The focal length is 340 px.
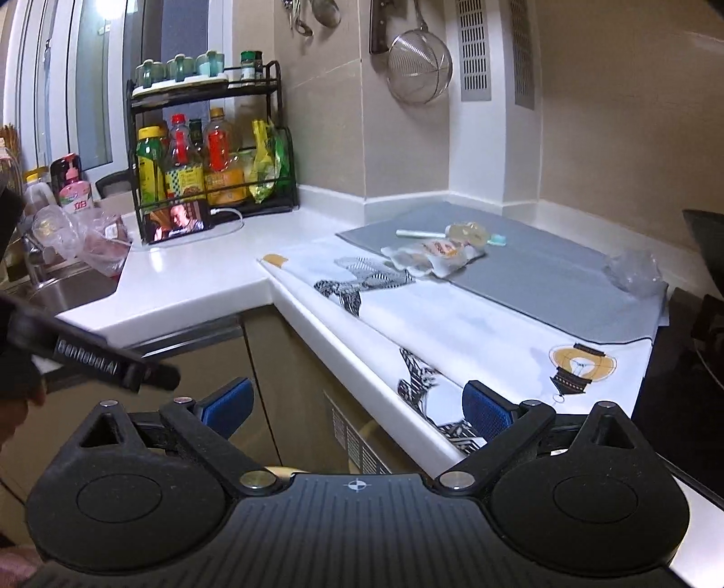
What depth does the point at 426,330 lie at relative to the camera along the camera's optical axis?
0.293m

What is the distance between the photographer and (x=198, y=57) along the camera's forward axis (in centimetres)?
59.9

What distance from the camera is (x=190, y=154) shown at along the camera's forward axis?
671mm

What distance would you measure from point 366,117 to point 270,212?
0.372m

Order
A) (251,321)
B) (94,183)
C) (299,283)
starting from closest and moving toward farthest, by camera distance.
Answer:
(299,283) < (251,321) < (94,183)

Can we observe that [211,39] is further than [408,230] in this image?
Yes

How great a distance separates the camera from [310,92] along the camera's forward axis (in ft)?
2.185

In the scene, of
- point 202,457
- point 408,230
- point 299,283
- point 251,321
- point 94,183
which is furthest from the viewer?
point 94,183

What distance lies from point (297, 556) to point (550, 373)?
0.257 meters

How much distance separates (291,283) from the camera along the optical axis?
402 millimetres

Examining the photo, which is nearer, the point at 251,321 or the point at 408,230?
the point at 251,321

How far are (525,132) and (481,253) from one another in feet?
1.100

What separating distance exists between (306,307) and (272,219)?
1.573 ft

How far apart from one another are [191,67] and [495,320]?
2.798ft

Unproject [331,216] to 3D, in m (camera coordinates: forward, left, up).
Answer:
(0.725, 0.067, 0.186)

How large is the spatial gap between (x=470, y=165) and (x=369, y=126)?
23.2cm

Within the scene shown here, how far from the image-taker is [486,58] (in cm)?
50.7

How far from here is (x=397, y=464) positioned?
29.5cm

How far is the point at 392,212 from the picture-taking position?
646mm

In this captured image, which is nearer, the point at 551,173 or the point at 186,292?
the point at 186,292

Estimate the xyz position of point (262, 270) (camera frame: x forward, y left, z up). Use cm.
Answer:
(46.8, 14.1, 4.5)

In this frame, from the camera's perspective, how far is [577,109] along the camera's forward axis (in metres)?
0.508

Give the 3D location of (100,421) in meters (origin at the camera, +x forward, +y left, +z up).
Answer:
(0.067, 0.070, -0.032)
